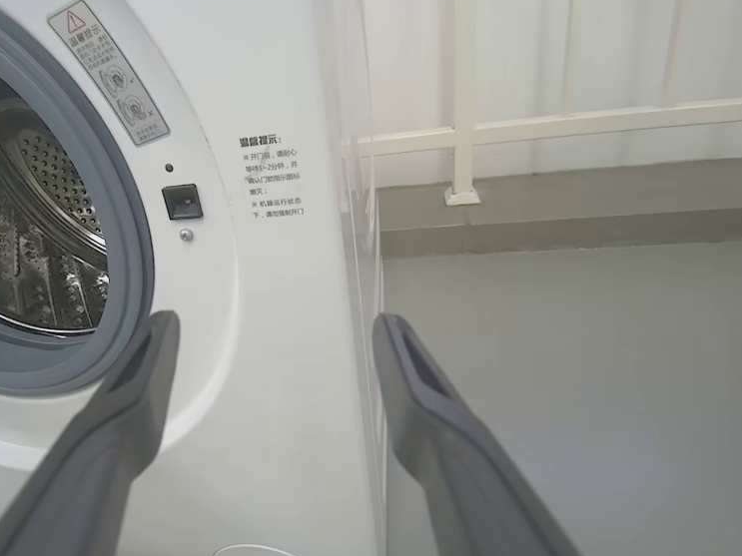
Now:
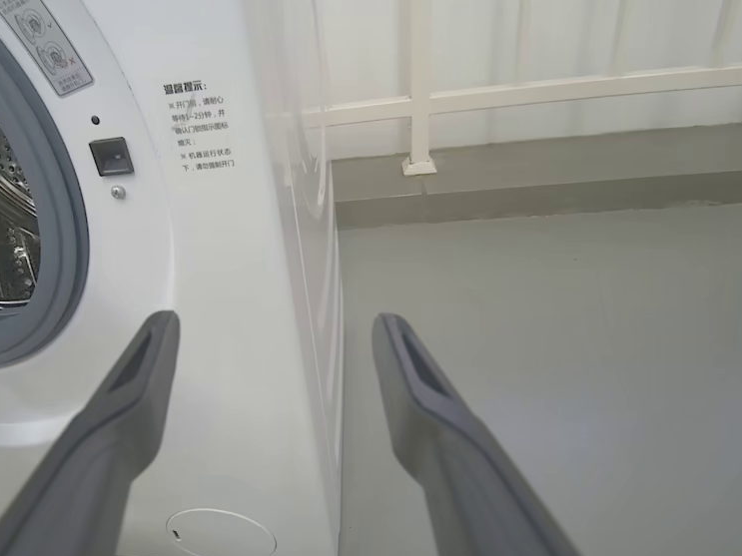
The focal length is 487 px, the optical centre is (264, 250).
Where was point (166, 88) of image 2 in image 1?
[242, 141]
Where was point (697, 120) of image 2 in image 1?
out of view
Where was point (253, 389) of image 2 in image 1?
[309, 429]
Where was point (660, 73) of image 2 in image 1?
[714, 104]
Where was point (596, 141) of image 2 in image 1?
[646, 172]
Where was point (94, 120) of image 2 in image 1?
[168, 167]
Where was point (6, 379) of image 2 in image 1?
[64, 408]
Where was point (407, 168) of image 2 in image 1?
[450, 198]
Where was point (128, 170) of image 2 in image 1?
[197, 214]
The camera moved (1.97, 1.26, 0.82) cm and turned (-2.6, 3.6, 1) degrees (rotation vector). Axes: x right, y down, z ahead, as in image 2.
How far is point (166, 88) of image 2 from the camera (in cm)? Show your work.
In image 1: (242, 141)
Lens distortion: small
Without the rotation = (242, 141) rotated by (2.6, -3.6, -1) degrees = (209, 118)
Shift in x = 209 - 166 = 43 px
Pixels from centre = 209 - 264 = -55 px
Depth = (focal length * move right - pixels from centre * move ahead) / shift = (487 * 1.97 - (-55) * 0.82) / 43 = (959.39 - (-45.1)) / 43 = 1004.49 / 43 = 23.4 cm
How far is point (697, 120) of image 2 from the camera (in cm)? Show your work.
In image 1: out of view, so can't triangulate
Depth by eye ~ 102.7 cm
